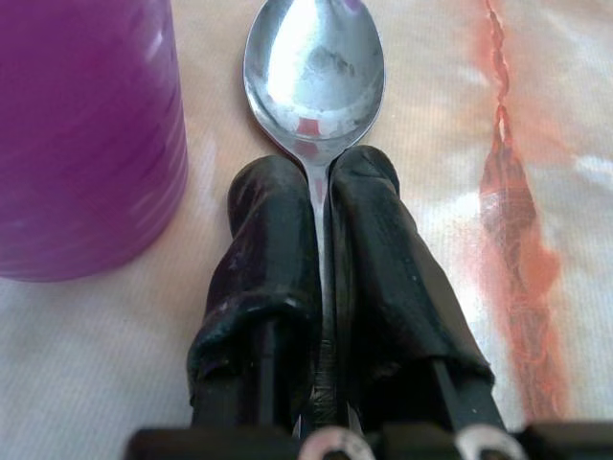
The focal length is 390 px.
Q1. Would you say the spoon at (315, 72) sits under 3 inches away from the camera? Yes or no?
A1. No

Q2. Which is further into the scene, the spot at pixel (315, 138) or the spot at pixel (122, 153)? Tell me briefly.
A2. The spot at pixel (315, 138), by depth.

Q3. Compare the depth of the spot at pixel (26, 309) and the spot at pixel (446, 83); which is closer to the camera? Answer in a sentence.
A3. The spot at pixel (26, 309) is in front.

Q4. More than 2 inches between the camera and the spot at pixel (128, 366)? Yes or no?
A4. Yes

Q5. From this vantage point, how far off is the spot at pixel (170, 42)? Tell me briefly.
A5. Roughly 2.6 inches.

